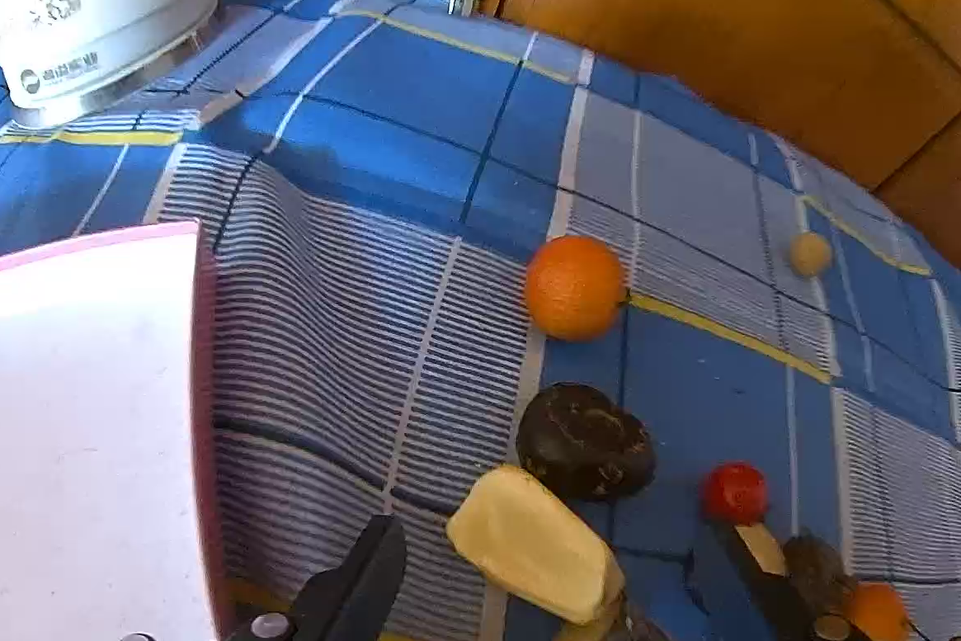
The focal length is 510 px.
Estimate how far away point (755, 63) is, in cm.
31.7
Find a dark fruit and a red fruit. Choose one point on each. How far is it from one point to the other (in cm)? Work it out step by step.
Dark fruit: pixel (577, 444), depth ≈ 15.4 cm
Red fruit: pixel (733, 488), depth ≈ 17.6 cm
Offset across the image ≈ 6.3 cm
Depth offset = 17.6 - 15.4 = 2.2 cm
Total distance = √(offset across the image² + depth offset²) = √(6.3² + 2.2²) = 6.7 cm
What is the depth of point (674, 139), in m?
0.287
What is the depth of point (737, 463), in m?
0.183
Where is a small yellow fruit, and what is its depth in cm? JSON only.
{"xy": [811, 253], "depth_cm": 26.9}
